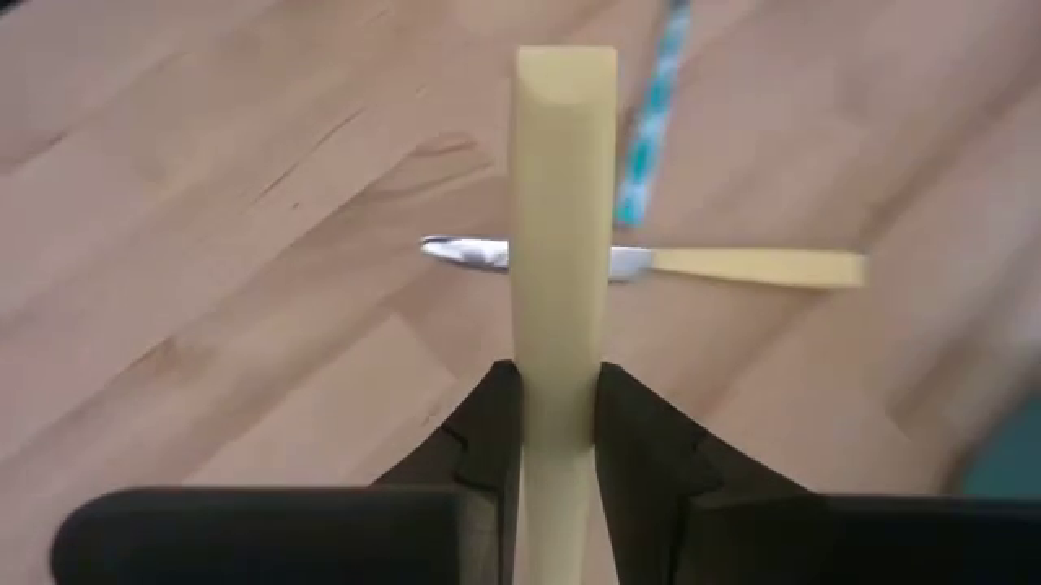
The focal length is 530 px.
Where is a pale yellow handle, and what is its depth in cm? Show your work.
Pixel: (807, 268)
Edges: (652, 264), (864, 270)
Size in the image = √((864 - 652)² + (270 - 264)²) = 212 px
Physical size ≈ 10.9 cm
Distance from the camera = focal length · physical size / size in the image = 530 · 10.9 / 212 = 27.2 cm
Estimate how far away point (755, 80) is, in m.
0.278
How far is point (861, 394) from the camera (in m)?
0.271
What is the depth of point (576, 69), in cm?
9.5
